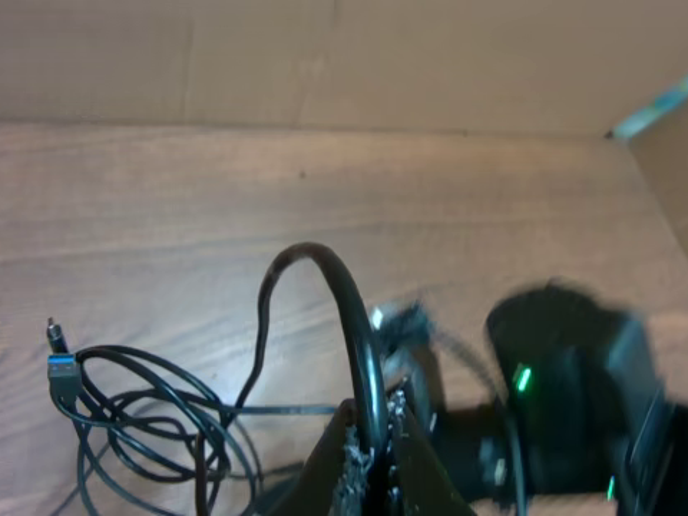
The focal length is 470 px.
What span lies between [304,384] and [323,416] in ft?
0.131

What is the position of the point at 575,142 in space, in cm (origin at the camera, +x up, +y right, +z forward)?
(23.0, 46.1, 89.1)

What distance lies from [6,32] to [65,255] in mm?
208

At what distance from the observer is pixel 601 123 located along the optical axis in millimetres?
883

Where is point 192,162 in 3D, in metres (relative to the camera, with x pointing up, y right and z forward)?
(0.117, -0.184, 0.585)

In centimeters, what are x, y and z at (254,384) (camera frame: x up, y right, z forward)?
(-13.4, -9.4, 50.0)

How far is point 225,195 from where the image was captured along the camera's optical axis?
0.582 m

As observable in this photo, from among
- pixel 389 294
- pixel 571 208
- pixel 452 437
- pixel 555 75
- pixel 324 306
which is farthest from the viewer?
pixel 571 208

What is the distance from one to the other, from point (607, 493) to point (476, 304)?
16.81 inches

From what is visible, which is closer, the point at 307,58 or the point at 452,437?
the point at 452,437

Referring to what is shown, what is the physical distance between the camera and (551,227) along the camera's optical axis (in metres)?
0.766

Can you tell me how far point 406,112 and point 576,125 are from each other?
1.300 ft

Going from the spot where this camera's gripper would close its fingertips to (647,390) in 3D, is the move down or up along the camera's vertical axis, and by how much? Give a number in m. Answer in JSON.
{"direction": "down", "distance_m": 0.030}

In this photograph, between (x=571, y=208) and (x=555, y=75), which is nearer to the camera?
(x=555, y=75)

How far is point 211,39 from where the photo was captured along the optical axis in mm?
497

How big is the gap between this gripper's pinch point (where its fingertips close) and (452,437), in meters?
0.193

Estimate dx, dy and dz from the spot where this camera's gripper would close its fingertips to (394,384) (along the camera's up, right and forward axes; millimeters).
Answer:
(-42, 24, 182)

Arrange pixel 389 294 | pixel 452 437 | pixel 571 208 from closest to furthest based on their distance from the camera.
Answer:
pixel 452 437 → pixel 389 294 → pixel 571 208

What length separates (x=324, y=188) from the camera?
637 mm

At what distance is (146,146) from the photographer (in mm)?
573

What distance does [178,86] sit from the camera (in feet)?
1.788

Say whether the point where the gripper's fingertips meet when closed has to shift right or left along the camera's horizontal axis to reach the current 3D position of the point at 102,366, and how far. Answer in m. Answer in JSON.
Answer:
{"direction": "left", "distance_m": 0.237}

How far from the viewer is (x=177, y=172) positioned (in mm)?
572

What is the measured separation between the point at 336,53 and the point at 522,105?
365mm

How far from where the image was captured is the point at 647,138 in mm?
920

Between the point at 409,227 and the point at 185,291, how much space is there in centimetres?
30.9

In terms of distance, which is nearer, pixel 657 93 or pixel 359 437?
pixel 359 437
